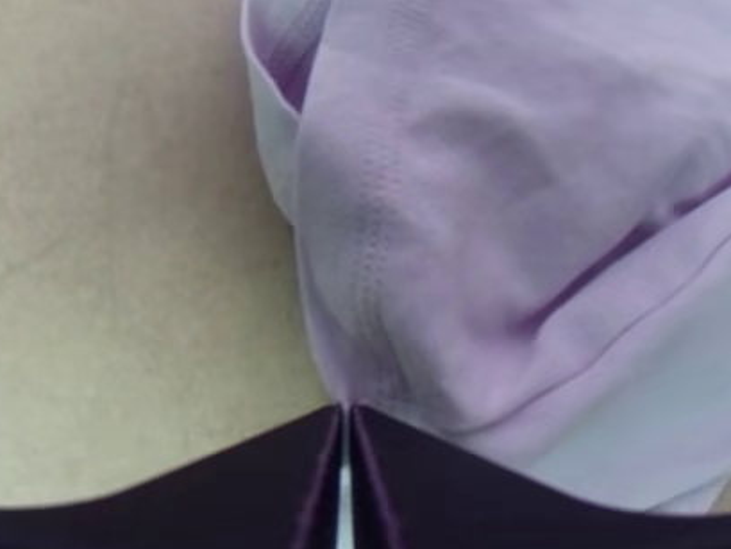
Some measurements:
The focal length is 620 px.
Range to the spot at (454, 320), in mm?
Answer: 117 mm.
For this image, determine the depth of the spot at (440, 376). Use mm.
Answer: 115 mm.
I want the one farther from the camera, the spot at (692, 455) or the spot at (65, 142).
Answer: The spot at (692, 455).
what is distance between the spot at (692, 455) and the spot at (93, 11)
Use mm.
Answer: 192 mm.
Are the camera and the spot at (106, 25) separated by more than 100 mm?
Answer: Yes.
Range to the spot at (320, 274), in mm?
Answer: 116 mm.
